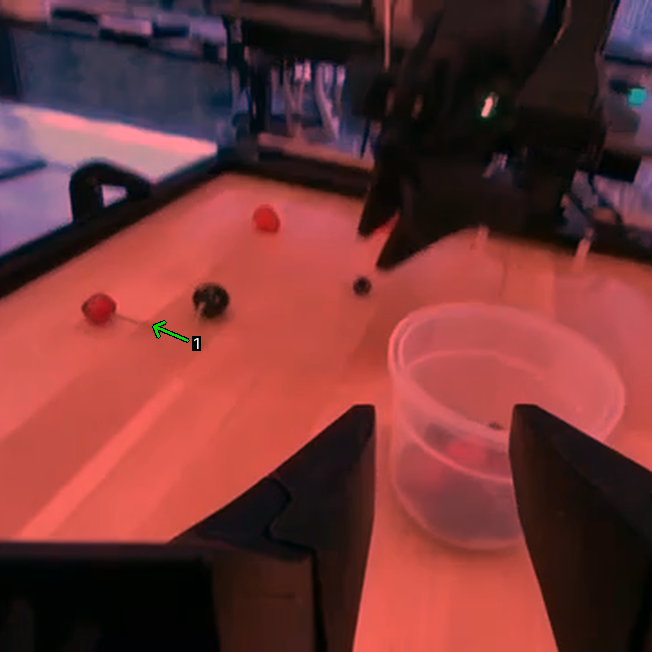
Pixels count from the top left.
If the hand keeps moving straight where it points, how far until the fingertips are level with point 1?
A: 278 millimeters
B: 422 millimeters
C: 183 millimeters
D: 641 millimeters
A
